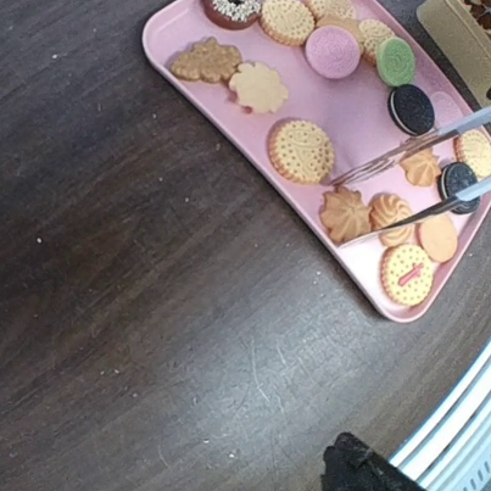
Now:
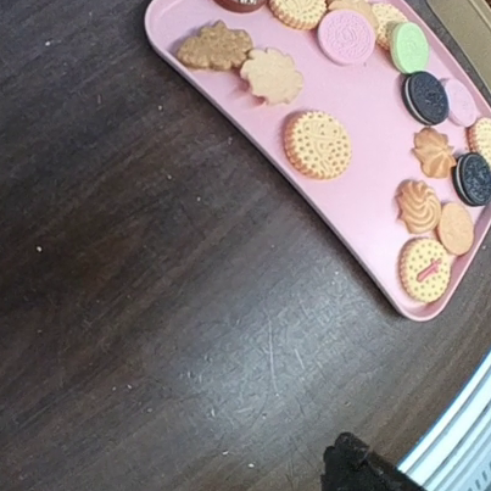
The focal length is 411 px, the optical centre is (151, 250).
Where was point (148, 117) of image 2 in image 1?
[143, 124]
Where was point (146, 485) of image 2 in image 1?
[130, 469]
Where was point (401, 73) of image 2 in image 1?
[387, 86]
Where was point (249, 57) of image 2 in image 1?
[237, 71]
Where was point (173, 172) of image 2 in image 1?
[164, 174]
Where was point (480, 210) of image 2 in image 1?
[466, 218]
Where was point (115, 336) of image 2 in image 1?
[105, 323]
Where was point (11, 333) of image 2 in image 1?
[10, 316]
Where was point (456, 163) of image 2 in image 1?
[441, 172]
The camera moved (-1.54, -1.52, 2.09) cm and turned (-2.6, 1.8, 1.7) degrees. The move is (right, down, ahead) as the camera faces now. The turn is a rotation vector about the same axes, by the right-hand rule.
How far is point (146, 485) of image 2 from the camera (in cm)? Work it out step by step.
Match in image 1: (130, 469)
Lens distortion: too large to triangulate
Estimated depth ~ 23.8 cm
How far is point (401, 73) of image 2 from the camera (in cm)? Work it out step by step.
Match in image 1: (387, 86)
Lens distortion: too large to triangulate
Estimated depth ~ 27.5 cm
